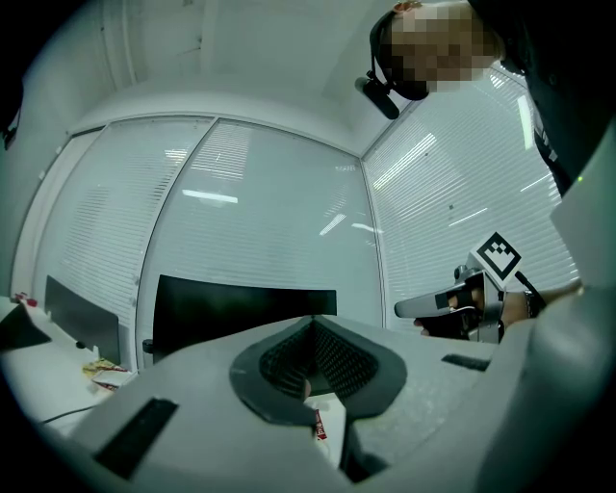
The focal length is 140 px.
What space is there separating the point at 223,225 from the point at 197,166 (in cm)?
43.6

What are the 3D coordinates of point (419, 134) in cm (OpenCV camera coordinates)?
(69.6, -70.0, 64.7)

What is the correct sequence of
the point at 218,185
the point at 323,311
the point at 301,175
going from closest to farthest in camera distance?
the point at 323,311 → the point at 218,185 → the point at 301,175

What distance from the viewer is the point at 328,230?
0.822m

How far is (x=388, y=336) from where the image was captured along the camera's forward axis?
0.229ft

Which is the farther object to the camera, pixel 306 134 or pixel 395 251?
pixel 306 134

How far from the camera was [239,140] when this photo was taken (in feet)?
2.652

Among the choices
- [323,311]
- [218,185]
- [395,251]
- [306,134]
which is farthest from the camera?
[306,134]

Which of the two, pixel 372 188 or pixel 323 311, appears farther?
pixel 372 188

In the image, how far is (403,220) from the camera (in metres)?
0.768

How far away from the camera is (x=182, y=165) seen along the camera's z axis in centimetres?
61.4

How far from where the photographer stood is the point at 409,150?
2.385ft

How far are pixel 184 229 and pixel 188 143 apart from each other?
631mm

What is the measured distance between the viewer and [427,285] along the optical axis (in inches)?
23.05

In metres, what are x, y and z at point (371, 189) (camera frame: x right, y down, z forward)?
(0.495, -0.446, 1.057)

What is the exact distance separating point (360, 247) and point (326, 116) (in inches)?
61.06

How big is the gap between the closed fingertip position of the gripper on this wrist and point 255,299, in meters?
0.380

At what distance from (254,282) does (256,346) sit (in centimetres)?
58.4

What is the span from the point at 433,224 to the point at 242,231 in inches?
36.99

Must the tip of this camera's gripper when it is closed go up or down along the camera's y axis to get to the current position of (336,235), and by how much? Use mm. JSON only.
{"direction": "up", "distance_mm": 112}

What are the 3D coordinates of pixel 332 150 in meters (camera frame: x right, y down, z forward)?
(0.206, -0.809, 1.104)

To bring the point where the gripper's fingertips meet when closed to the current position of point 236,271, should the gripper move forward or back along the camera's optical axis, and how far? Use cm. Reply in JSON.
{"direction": "forward", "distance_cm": 47.7}

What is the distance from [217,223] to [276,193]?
35.6cm

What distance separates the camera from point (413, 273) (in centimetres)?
67.3

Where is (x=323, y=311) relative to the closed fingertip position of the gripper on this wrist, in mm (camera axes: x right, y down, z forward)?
(45, 172, 360)

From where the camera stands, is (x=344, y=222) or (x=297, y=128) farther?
(x=297, y=128)

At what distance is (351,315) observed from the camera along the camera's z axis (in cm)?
71.1
